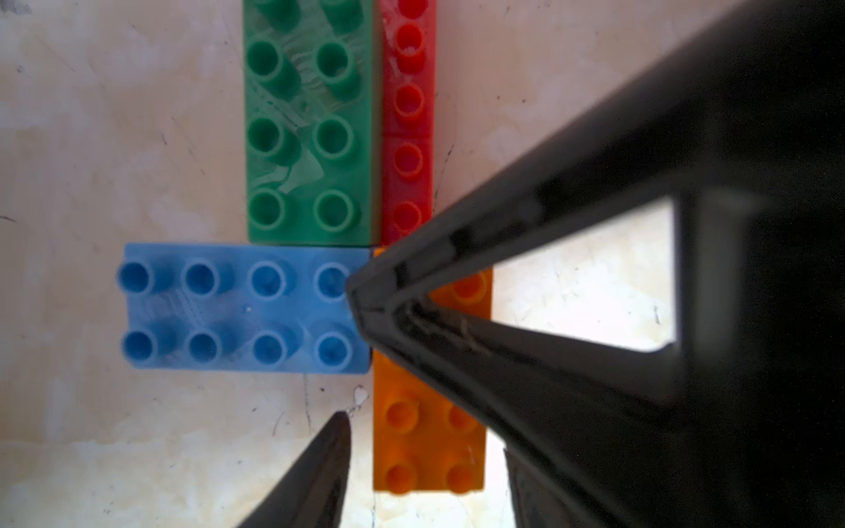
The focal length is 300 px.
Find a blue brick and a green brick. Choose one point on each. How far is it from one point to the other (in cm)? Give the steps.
Blue brick: at (224, 306), depth ~ 7.5 cm
Green brick: at (312, 42), depth ~ 7.3 cm
Difference across the image ~ 6.5 cm
Depth difference = 7.5 - 7.3 = 0.2 cm
Straight-line distance = sqrt(difference across the image**2 + depth difference**2) = sqrt(6.5**2 + 0.2**2) = 6.5 cm
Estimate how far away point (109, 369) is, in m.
0.118
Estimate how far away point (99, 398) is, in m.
0.119
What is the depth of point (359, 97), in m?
0.074
